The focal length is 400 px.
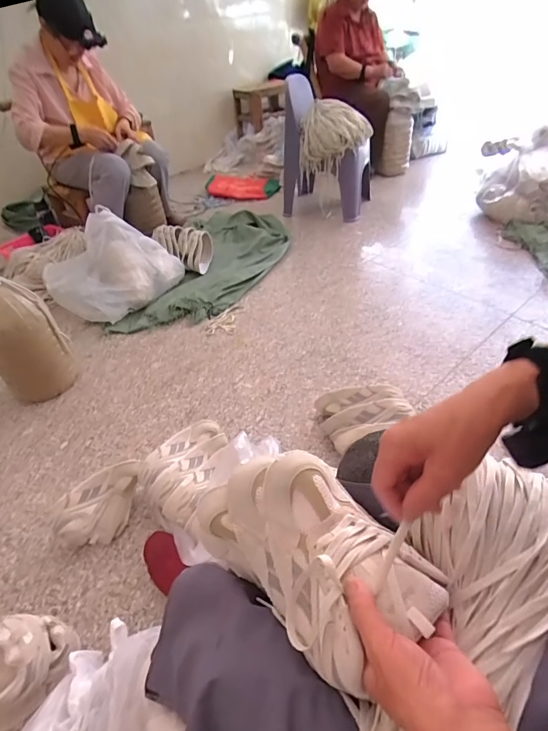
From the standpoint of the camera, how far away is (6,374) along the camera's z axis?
1135 mm

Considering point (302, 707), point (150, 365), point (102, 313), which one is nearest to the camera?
point (302, 707)

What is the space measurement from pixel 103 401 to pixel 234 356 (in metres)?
0.414

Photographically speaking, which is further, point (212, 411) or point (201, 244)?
point (201, 244)

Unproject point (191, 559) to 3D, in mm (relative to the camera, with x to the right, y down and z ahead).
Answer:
(-144, 337, 699)

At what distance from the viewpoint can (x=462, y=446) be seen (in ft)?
0.993

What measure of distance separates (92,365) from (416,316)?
3.612 feet

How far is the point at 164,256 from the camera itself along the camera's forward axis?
1604 mm

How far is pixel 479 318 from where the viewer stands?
4.389 feet

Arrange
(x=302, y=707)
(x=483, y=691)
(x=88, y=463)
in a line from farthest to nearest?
1. (x=88, y=463)
2. (x=302, y=707)
3. (x=483, y=691)

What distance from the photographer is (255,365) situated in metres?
1.256

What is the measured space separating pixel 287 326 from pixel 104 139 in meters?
1.142

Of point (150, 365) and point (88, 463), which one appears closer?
point (88, 463)

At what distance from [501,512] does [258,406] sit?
790 mm

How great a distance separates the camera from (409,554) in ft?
1.200

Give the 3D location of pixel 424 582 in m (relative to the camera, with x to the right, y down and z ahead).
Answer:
(0.129, 0.186, 0.345)

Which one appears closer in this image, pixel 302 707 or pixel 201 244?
pixel 302 707

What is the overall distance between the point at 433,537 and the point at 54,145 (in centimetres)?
203.6

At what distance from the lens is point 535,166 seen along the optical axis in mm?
1644

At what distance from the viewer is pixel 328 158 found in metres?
1.886

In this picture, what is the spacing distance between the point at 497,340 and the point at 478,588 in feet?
3.580

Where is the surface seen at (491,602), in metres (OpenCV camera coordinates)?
(0.182, 0.198, 0.337)

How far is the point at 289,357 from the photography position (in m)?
1.273
